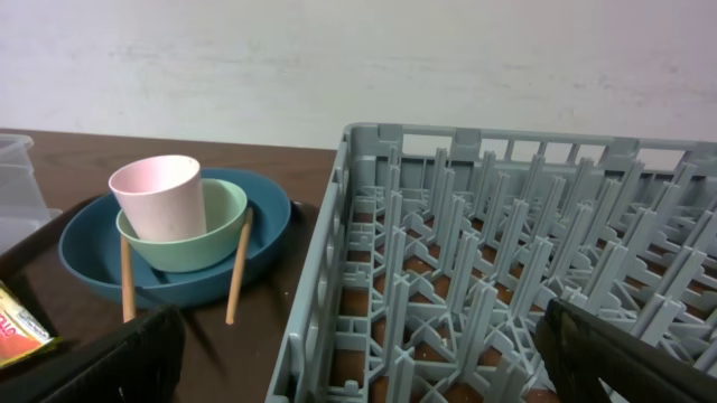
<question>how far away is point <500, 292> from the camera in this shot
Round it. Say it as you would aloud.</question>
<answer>thirty-three centimetres</answer>
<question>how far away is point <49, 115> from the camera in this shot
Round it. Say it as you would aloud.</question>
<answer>sixty-three centimetres</answer>
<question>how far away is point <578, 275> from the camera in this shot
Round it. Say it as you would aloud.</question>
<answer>thirty-five centimetres</answer>
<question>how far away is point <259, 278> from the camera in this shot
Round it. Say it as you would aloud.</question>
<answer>thirty-five centimetres</answer>
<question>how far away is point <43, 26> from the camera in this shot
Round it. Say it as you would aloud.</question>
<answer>fifty-six centimetres</answer>
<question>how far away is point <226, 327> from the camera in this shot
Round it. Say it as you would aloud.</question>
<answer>thirty centimetres</answer>
